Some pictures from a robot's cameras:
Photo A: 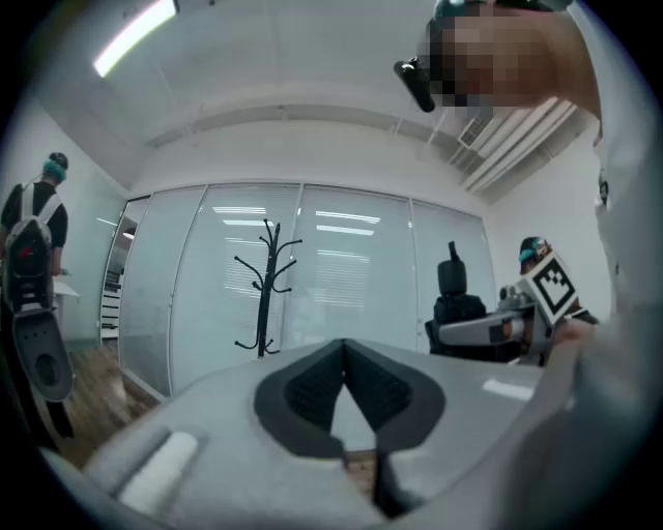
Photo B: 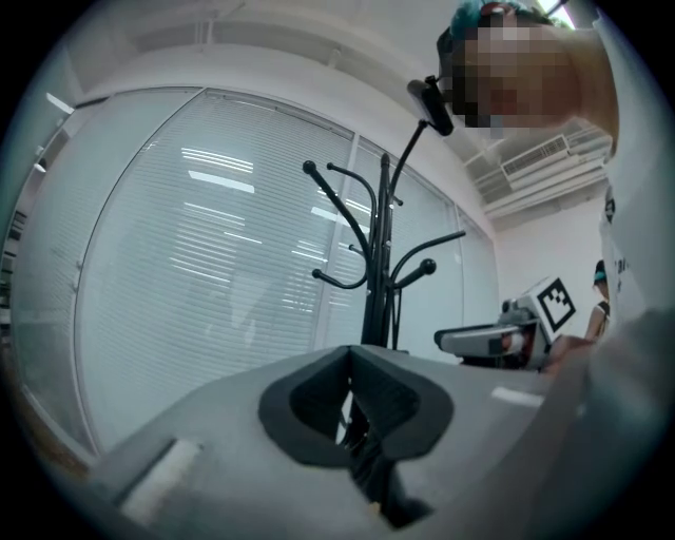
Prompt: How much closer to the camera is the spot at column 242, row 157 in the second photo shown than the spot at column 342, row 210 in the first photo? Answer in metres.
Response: 1.08 m.

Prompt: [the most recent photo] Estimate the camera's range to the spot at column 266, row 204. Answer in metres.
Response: 0.65 m.

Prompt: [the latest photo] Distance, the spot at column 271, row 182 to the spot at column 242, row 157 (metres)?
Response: 0.23 m.

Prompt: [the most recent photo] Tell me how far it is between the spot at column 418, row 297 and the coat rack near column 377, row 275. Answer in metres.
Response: 0.85 m.

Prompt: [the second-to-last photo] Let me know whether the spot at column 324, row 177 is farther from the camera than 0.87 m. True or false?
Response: True.

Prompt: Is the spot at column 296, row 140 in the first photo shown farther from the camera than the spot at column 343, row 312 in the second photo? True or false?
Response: True.

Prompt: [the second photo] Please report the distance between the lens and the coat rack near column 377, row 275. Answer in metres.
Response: 0.31 m.

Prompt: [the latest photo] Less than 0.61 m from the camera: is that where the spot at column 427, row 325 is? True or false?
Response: False.

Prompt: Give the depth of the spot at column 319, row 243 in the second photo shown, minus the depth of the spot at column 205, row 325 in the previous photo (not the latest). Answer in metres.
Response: -0.47 m.

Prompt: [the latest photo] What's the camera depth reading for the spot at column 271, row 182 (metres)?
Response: 0.68 m.

